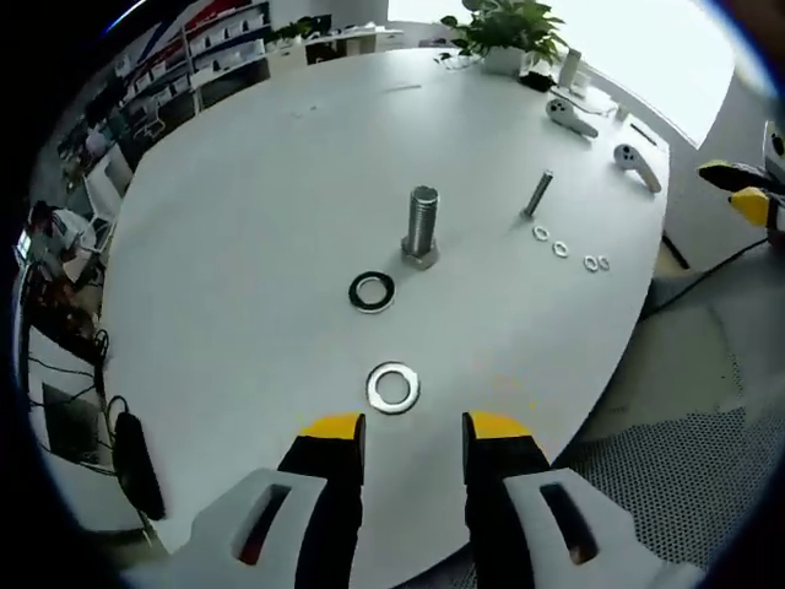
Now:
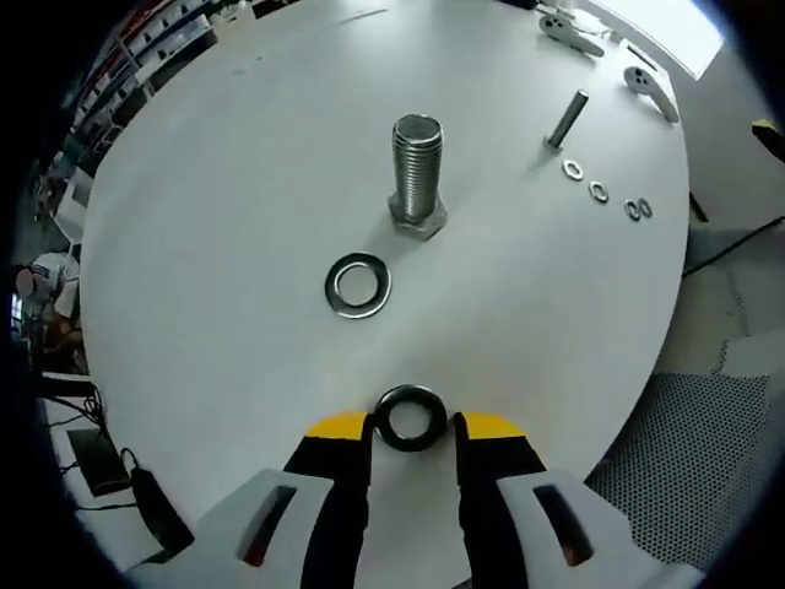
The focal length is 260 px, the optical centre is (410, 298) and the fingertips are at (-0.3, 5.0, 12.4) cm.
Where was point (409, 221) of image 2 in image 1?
[414, 255]
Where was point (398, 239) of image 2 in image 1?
[404, 266]
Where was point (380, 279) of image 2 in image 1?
[389, 289]
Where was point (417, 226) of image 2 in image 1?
[418, 259]
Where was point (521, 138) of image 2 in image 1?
[504, 207]
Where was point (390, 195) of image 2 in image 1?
[404, 237]
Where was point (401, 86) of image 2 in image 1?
[426, 152]
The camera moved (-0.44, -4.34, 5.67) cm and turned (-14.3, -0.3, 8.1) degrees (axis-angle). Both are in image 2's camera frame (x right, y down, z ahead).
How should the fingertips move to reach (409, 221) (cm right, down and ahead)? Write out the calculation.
Match in image 1: (414, 255)
Lens distortion: small
Without the rotation = (414, 255) rotated by (14.3, 0.3, -8.1) degrees = (404, 184)
Shift in y = 184 - 221 = -37 px
Pixels from centre = 184 - 298 = -114 px
Depth = (focal length * move down - pixels from centre * move ahead) / shift = (260 * (-4.34) - (-114) * 5.67) / (-37) = (-1128.4 - (-646.38)) / (-37) = -482.02 / (-37) = 13.0 cm
Right of the camera = (x - centre x) * depth / focal length = (409 - 410) * 13.0 / 260 = -0.1 cm
Down from the camera = (y - centre y) * depth / focal length = (221 - 298) * 13.0 / 260 = -3.9 cm
From the fingertips = (right, down, depth) - fingertips = (-0.1, -3.9, 13.0) - (-0.3, 5.0, 12.4) = (0.2, -8.9, 0.6) cm
Between the fingers? no
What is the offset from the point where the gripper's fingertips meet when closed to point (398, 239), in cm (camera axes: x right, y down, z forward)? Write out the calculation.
Match in image 1: (404, 266)
Lens distortion: small
Without the rotation = (404, 266) rotated by (14.3, 0.3, -8.1) degrees = (395, 198)
Shift in y = 198 - 239 = -41 px
Pixels from centre = 198 - 298 = -100 px
Depth = (focal length * move down - pixels from centre * move ahead) / shift = (260 * (-4.34) - (-100) * 5.67) / (-41) = (-1128.4 - (-567)) / (-41) = -561.4 / (-41) = 13.7 cm
Right of the camera = (x - centre x) * depth / focal length = (398 - 410) * 13.7 / 260 = -0.6 cm
Down from the camera = (y - centre y) * depth / focal length = (239 - 298) * 13.7 / 260 = -3.1 cm
From the fingertips = (right, down, depth) - fingertips = (-0.6, -3.1, 13.7) - (-0.3, 5.0, 12.4) = (-0.3, -8.1, 1.3) cm
Between the fingers? no
